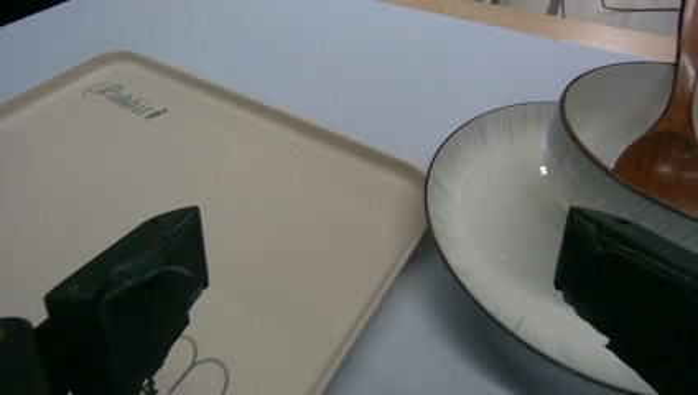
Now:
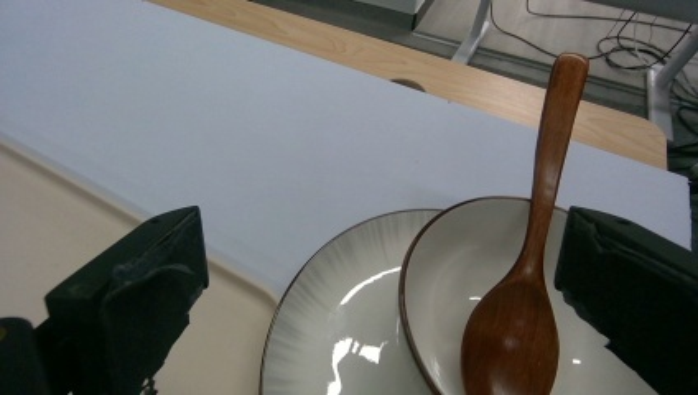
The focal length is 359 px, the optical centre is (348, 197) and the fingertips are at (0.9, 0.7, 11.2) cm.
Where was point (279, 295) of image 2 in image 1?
[425, 168]
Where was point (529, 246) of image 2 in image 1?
[676, 98]
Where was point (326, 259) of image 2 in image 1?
[464, 139]
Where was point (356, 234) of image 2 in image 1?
[489, 119]
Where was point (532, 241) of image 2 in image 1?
[679, 94]
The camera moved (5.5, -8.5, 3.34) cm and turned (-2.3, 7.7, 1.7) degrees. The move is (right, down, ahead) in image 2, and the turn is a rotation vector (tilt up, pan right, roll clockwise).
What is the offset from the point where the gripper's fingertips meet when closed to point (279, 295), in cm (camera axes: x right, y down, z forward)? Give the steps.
In image 1: (425, 168)
Lens distortion: small
Without the rotation = (425, 168) rotated by (2.3, -7.7, -1.7) degrees = (375, 153)
Parallax in y = 153 − 295 = -142 px
Pixels from centre = 153 − 197 = -44 px
Depth = (focal length × move down − pixels from centre × move ahead) ÷ parallax = (359 × (-8.5) − (-44) × 3.34) ÷ (-142) = (-3051.5 − (-146.96)) ÷ (-142) = -2904.54 ÷ (-142) = 20.5 cm
Right of the camera = (x − centre x) × depth ÷ focal length = (279 − 348) × 20.5 ÷ 359 = -3.9 cm
Down from the camera = (y − centre y) × depth ÷ focal length = (295 − 197) × 20.5 ÷ 359 = 5.6 cm
Offset = (right, down, depth) − fingertips = (-3.9, 5.6, 20.5) − (0.9, 0.7, 11.2) = (-4.8, 4.9, 9.3) cm
Would closing now pinch that exact spot? no
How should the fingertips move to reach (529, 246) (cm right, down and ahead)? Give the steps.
In image 1: (676, 98)
Lens distortion: small
Without the rotation = (676, 98) rotated by (2.3, -7.7, -1.7) degrees = (597, 85)
Parallax in y = 85 − 246 = -161 px
Pixels from centre = 85 − 197 = -112 px
Depth = (focal length × move down − pixels from centre × move ahead) ÷ parallax = (359 × (-8.5) − (-112) × 3.34) ÷ (-161) = (-3051.5 − (-374.08)) ÷ (-161) = -2677.42 ÷ (-161) = 16.6 cm
Right of the camera = (x − centre x) × depth ÷ focal length = (529 − 348) × 16.6 ÷ 359 = 8.4 cm
Down from the camera = (y − centre y) × depth ÷ focal length = (246 − 197) × 16.6 ÷ 359 = 2.3 cm
Offset = (right, down, depth) − fingertips = (8.4, 2.3, 16.6) − (0.9, 0.7, 11.2) = (7.5, 1.6, 5.4) cm
Would closing now pinch that exact spot? no
